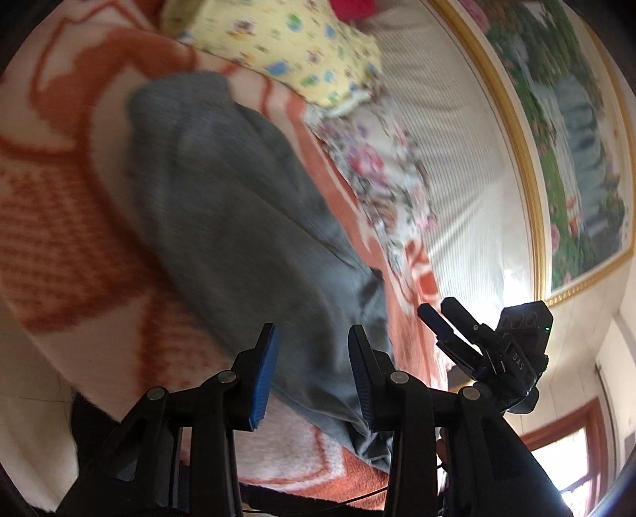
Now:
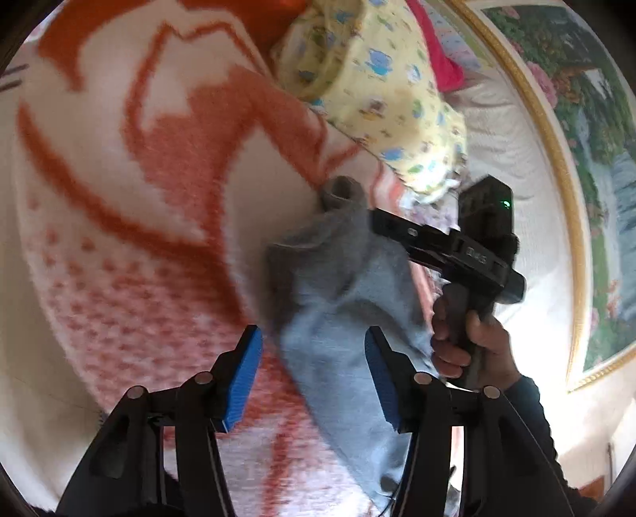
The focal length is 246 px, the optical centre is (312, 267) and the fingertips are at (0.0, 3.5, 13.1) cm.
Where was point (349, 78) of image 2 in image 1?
[211, 8]
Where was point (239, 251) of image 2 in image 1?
[100, 148]
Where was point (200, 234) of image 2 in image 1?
[71, 142]
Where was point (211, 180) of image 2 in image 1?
[84, 106]
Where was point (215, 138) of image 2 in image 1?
[90, 79]
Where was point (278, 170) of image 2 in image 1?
[144, 90]
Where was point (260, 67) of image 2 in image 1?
[140, 24]
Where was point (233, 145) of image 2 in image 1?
[104, 80]
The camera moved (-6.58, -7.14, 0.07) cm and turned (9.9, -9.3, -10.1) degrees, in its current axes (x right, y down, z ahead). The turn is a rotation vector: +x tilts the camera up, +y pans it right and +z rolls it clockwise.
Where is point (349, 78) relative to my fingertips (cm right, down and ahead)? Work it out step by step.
Same point in image 1: (211, 8)
Lens distortion: too large to triangulate
Depth ≈ 17.0 cm
Right of the camera ≈ 3.3 cm
Down from the camera ≈ -17.0 cm
Offset = (right, down, depth) - fingertips = (3.3, -17.0, 17.0) - (0.0, 3.5, 13.1) = (3.3, -20.5, 3.9) cm
Between the fingers? no
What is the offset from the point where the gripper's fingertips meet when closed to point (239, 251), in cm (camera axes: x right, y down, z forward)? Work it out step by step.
Same point in image 1: (100, 148)
Lens distortion: too large to triangulate
Depth ≈ 13.8 cm
Right of the camera = (x - centre x) × depth / focal length = (239 - 312) × 13.8 / 246 = -4.1 cm
Down from the camera = (y - centre y) × depth / focal length = (251 - 267) × 13.8 / 246 = -0.9 cm
Offset = (right, down, depth) - fingertips = (-4.1, -0.9, 13.8) - (0.0, 3.5, 13.1) = (-4.1, -4.4, 0.7) cm
Between the fingers? no
